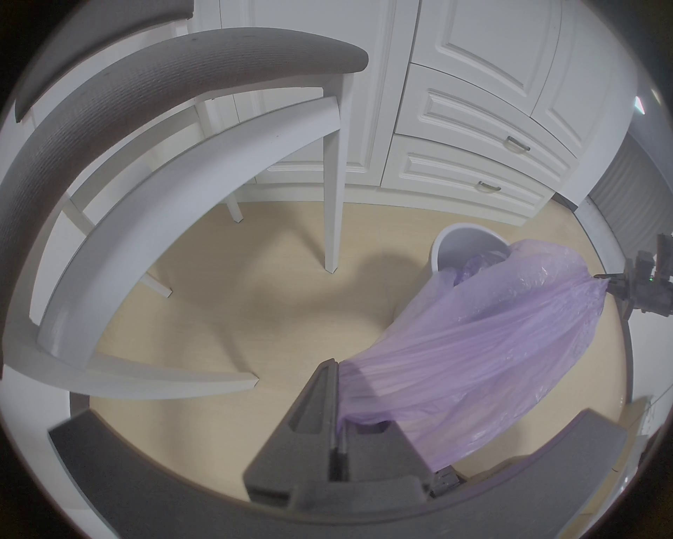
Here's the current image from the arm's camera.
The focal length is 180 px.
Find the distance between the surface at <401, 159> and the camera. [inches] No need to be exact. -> approx. 18 in
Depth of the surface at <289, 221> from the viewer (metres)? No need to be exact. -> approx. 0.57 m
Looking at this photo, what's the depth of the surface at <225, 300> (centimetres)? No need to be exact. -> approx. 43 cm
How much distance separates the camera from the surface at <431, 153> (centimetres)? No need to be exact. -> approx. 43 cm
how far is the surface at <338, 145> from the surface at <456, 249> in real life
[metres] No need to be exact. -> approx. 0.28 m
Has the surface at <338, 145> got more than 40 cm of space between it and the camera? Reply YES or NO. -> NO
